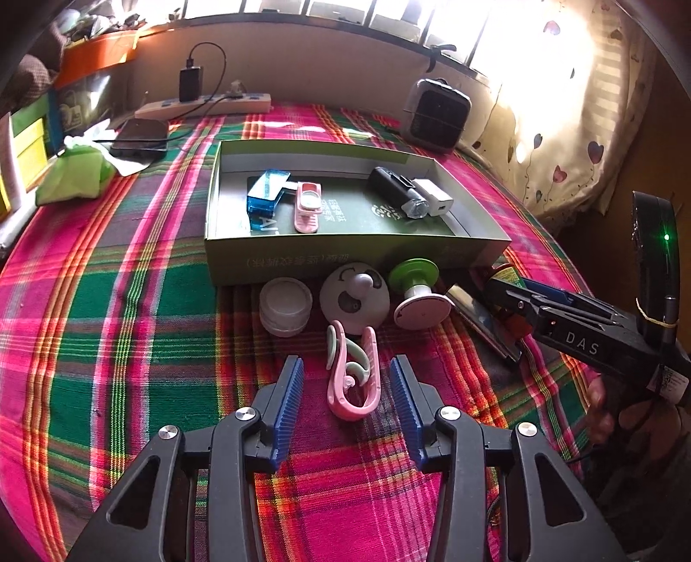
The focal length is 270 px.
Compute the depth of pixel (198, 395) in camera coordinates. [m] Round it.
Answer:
0.11 m.
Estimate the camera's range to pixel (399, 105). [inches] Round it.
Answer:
20 in.
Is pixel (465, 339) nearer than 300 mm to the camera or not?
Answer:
Yes.
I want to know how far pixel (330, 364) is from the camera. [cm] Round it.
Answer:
12 cm.
